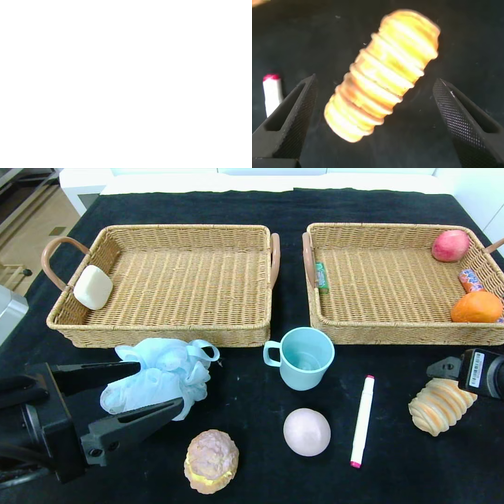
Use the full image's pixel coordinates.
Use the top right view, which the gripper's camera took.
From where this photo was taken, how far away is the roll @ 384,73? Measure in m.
0.141 meters
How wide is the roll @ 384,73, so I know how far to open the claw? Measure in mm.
57 millimeters
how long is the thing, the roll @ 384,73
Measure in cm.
14.1 centimeters
